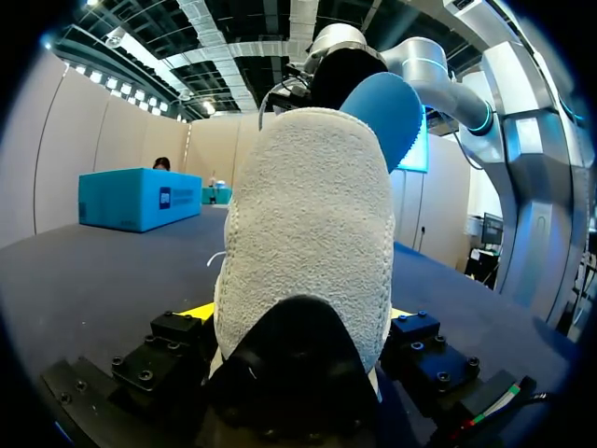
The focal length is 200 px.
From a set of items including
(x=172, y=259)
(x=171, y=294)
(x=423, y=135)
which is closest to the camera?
(x=171, y=294)

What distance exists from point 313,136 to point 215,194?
73.94 inches

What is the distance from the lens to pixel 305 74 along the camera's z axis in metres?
0.18

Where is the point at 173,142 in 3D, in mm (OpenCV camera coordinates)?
(-1698, -1184, 2133)

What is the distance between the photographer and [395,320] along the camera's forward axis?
0.07 metres

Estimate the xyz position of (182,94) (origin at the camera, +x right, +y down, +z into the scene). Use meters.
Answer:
(-3.364, -3.936, 4.075)

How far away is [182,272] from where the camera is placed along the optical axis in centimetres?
20.8

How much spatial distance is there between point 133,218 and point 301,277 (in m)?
0.45

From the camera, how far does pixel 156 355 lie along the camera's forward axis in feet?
0.15

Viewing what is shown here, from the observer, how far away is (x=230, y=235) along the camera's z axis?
6.1 cm

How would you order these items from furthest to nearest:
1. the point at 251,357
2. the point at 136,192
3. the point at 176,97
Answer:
the point at 176,97
the point at 136,192
the point at 251,357

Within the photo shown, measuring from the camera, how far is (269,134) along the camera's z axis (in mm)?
63

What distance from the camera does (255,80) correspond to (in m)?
4.11

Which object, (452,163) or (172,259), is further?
(452,163)

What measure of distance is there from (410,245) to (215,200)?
2.30 m

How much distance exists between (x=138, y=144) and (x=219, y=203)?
140.9 centimetres

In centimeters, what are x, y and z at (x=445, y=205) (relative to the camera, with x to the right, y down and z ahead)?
(195.9, -30.1, 205.3)

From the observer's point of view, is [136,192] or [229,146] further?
[229,146]

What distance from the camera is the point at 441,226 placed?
2100 mm

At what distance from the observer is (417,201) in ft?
6.87

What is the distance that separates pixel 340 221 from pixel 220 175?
2587mm

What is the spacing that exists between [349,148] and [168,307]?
17.5 centimetres

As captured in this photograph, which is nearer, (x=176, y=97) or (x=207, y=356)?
(x=207, y=356)
